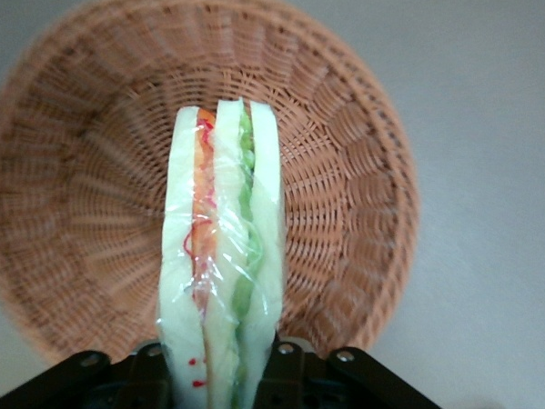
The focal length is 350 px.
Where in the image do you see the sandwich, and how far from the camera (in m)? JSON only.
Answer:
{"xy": [219, 256], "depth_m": 0.118}

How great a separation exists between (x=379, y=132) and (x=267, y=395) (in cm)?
17.2

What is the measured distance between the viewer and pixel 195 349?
109 millimetres

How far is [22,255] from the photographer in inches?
9.75

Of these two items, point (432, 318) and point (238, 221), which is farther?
point (432, 318)

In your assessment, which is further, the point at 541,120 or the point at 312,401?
the point at 541,120

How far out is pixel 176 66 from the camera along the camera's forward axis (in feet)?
0.816

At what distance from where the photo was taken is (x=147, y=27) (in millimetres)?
222

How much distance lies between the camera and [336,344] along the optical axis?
0.247 metres

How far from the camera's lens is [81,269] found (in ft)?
0.910

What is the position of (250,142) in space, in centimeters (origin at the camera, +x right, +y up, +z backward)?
(-0.9, 2.6, -14.8)

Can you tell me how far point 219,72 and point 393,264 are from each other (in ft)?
0.586

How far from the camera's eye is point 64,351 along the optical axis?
0.250 m

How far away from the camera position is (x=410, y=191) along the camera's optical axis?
220 mm

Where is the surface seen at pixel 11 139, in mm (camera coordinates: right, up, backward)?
(-171, 43, -229)

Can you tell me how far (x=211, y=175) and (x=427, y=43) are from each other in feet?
0.685

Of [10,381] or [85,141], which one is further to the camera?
[10,381]

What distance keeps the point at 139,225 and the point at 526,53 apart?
310 mm
